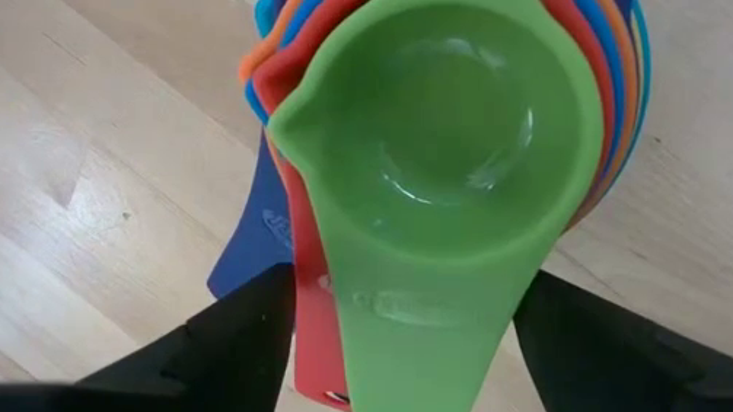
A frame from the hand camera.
Please tell me the depth of the surface at (142, 160) as seen from the camera. Use cm.

19.7 centimetres.

For the log: distance between the surface at (365, 291) and the surface at (127, 18) in cm?

14.9 centimetres

From the camera, how far is the surface at (729, 124) in cm?

It's roughly 13.6 centimetres from the lens.

